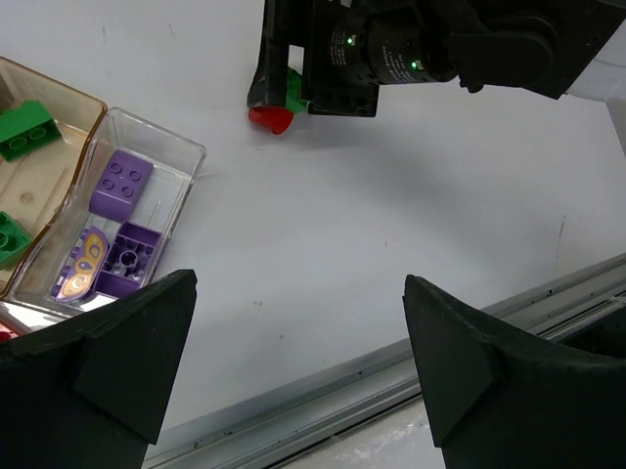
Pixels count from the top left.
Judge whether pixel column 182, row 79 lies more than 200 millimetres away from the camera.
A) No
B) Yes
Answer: B)
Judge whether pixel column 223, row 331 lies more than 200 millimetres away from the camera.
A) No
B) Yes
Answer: B)
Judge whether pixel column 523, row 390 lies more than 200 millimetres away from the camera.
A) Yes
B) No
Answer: B)
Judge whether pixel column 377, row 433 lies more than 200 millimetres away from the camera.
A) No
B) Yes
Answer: B)
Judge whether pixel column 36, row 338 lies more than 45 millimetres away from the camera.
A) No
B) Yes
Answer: B)
